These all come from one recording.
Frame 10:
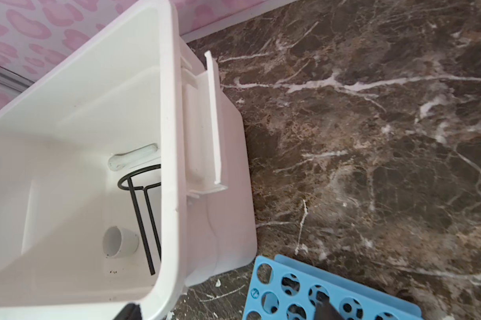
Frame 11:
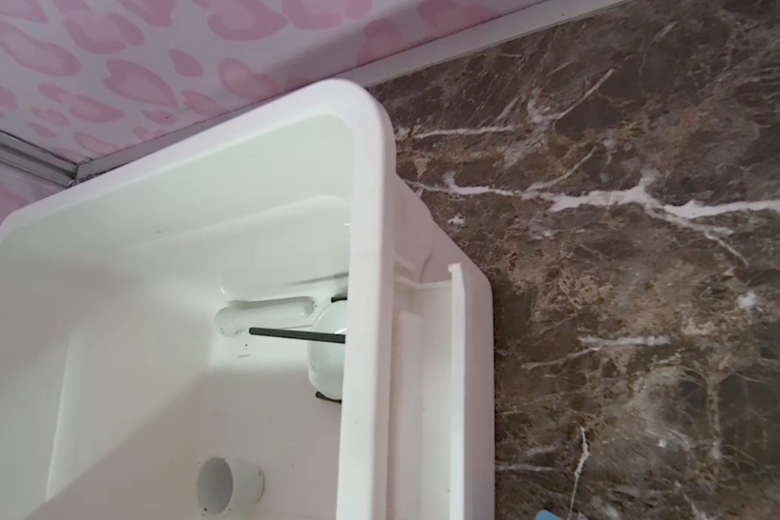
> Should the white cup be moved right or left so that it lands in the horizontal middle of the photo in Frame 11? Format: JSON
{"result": "right"}
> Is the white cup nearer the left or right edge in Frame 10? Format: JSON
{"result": "left"}
